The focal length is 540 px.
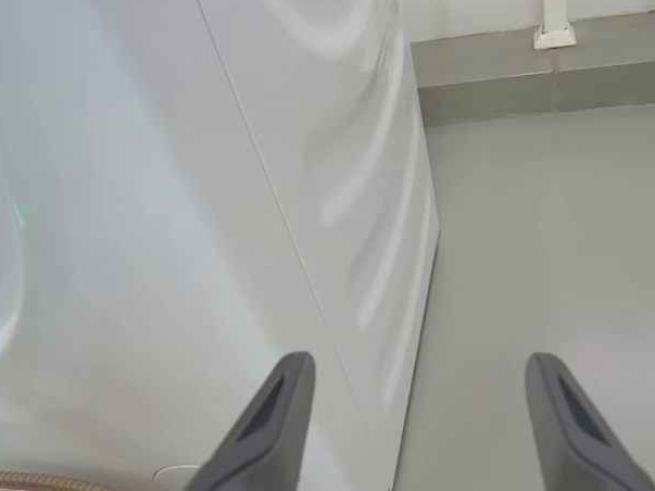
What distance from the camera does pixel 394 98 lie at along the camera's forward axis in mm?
507

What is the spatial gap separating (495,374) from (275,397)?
0.462 metres

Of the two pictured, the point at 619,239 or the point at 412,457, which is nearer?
the point at 412,457

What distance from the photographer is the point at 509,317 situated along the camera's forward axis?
56.5 cm

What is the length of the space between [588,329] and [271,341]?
1.304ft

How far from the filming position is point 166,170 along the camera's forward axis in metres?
0.204

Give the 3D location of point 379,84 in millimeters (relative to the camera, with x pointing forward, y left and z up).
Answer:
(455, -44, 129)

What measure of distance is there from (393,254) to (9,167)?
0.981ft

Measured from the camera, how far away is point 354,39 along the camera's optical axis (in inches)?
15.59

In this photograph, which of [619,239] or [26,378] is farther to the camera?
[619,239]

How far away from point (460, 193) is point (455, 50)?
1.286ft

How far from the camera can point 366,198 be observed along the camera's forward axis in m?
0.398

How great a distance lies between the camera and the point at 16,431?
14.97 inches

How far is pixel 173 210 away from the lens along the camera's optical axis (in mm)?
215

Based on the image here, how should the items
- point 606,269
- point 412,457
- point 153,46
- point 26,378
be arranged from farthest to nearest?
point 606,269, point 412,457, point 26,378, point 153,46

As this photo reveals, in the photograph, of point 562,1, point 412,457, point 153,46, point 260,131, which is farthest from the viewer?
point 562,1

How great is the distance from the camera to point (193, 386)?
291 millimetres

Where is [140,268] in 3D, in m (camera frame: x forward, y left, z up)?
(0.241, 0.079, -0.011)

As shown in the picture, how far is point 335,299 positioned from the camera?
0.324 m

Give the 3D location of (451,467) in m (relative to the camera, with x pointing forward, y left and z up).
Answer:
(0.435, -0.106, -0.193)

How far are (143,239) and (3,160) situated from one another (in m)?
0.055

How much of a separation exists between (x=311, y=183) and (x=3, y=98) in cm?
14.3
